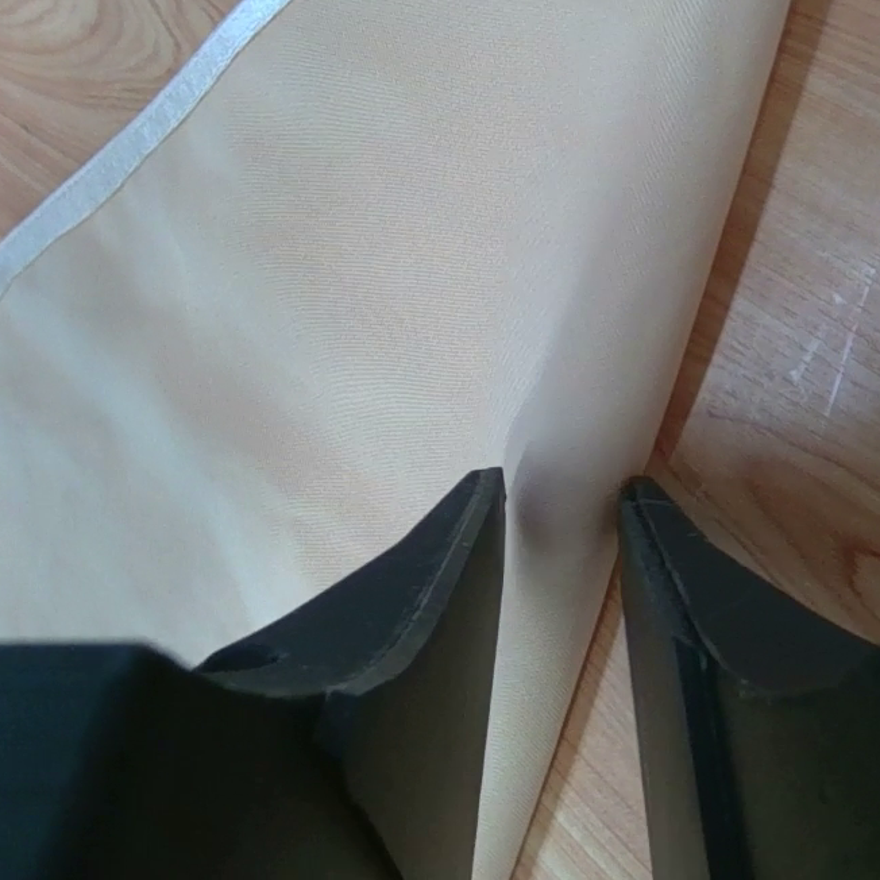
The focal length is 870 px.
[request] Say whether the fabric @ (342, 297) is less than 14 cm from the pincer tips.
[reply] Yes.
